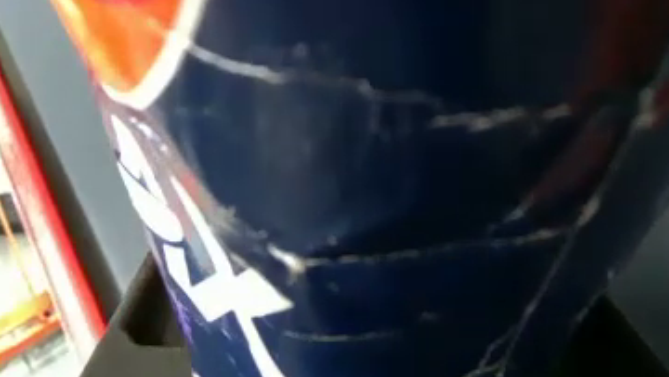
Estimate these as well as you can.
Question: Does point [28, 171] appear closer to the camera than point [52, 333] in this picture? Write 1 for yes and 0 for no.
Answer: 1

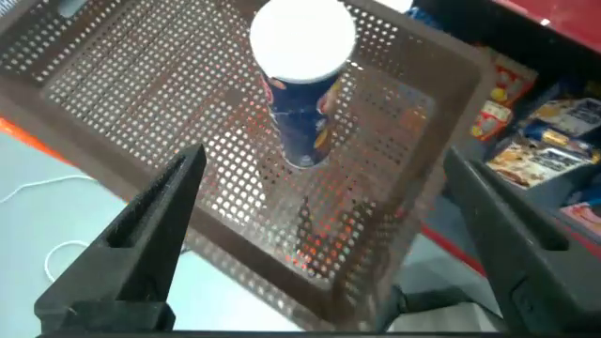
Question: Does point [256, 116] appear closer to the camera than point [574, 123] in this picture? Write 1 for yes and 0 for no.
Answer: 1

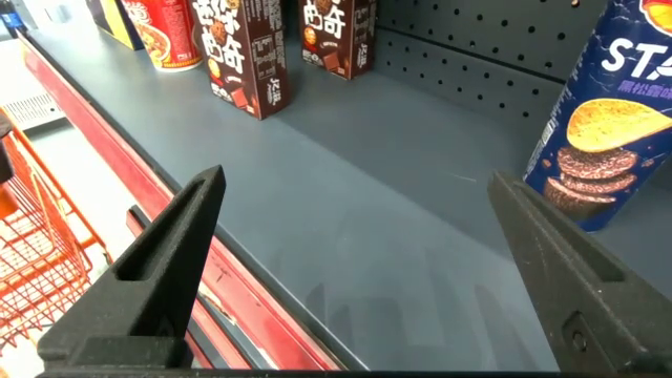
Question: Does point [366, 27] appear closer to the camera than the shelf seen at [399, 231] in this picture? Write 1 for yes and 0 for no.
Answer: 0

